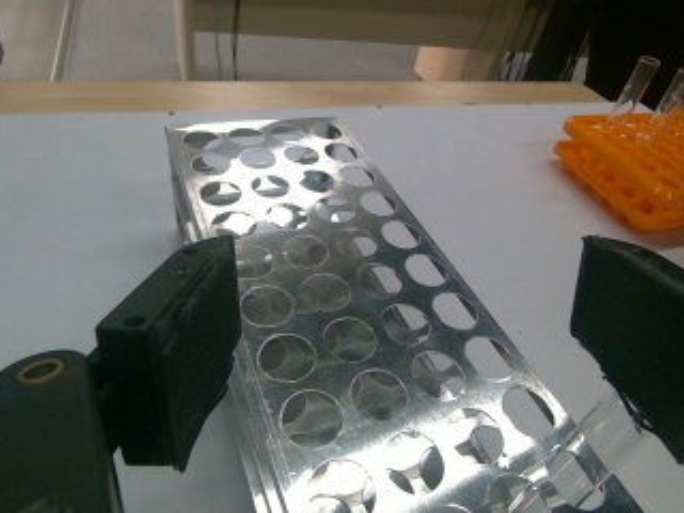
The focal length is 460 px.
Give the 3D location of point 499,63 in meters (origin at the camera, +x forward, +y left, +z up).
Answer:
(1.795, -0.620, 0.763)

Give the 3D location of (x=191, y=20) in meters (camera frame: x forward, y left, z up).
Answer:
(1.416, 0.458, 0.720)

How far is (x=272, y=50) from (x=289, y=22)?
0.854 metres

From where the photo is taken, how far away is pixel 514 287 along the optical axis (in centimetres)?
30.7

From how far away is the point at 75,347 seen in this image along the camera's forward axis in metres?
0.226

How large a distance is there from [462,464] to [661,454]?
166 mm

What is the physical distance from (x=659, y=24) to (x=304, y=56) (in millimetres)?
1534

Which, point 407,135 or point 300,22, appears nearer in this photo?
point 407,135

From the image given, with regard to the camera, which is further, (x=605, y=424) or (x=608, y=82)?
(x=608, y=82)

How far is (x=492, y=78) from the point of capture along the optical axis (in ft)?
5.989

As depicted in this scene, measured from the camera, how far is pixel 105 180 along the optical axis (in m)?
0.319

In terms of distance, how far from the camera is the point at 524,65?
172.5cm

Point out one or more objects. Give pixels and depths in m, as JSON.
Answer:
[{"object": "metal rack", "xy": [355, 353], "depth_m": 0.161}]

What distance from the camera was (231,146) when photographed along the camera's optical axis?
24.2 centimetres

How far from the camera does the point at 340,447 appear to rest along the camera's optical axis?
0.445 ft

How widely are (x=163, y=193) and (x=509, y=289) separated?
0.242m

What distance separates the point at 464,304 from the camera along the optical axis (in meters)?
0.191
